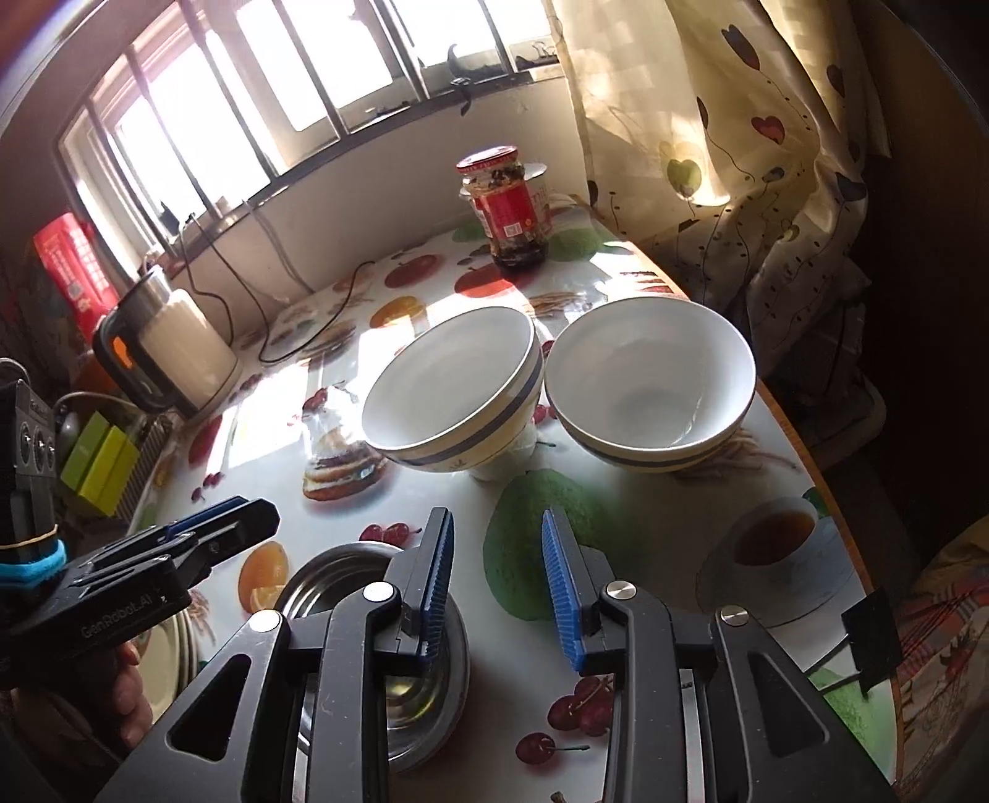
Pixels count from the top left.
Which sits further from the lens, the larger white bowl at (650, 383) or the red-labelled jar at (492, 174)?
Answer: The red-labelled jar, by depth.
Distance between the smaller white bowl at (458, 394) and the red-labelled jar at (492, 174) please
Measure in cm.
Answer: About 23.7 cm, straight-line.
Depth check: which is nearer the camera, the smaller white bowl at (458, 394) or the electric kettle?
Answer: Pretty sure it's the smaller white bowl.
Would you mind estimating how wide the smaller white bowl at (458, 394) is? Measure in cm.
Answer: I'd put it at 10.0 cm.
